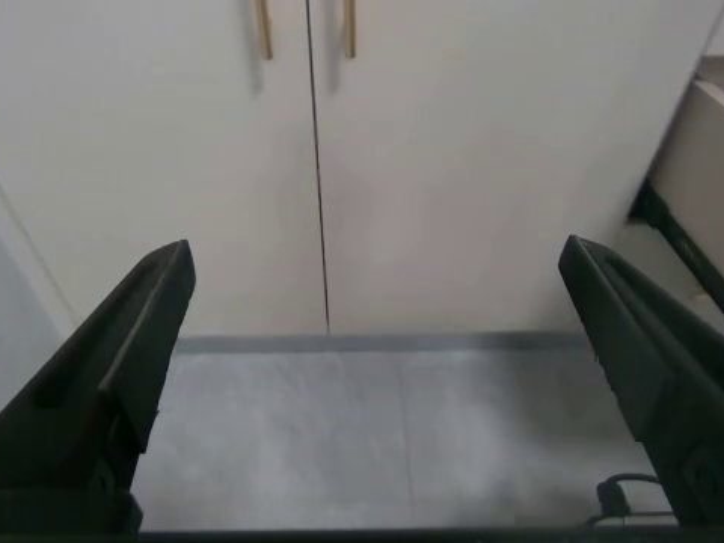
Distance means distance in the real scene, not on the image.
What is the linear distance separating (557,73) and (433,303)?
0.390 m

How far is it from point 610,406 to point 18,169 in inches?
38.82

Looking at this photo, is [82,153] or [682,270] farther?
[682,270]

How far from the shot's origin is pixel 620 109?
1.901ft

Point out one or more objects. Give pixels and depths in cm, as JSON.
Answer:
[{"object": "grey floor tiles", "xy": [361, 438], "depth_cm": 84.2}]

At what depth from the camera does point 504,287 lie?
0.788 m

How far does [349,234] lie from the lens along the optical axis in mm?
692

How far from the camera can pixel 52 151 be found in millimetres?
573

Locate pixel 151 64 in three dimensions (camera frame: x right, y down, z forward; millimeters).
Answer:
(-223, -220, 511)

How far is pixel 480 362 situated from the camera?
950 mm

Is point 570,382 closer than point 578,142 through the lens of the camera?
No

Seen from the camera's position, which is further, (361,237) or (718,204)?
(361,237)

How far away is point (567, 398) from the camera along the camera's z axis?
0.894m

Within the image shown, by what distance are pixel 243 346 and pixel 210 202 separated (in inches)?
15.26

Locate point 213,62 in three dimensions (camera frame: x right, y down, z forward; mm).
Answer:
(-157, -222, 515)

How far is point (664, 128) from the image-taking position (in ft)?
1.973

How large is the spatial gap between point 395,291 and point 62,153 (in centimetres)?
49.5

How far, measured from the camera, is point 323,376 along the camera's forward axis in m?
0.927
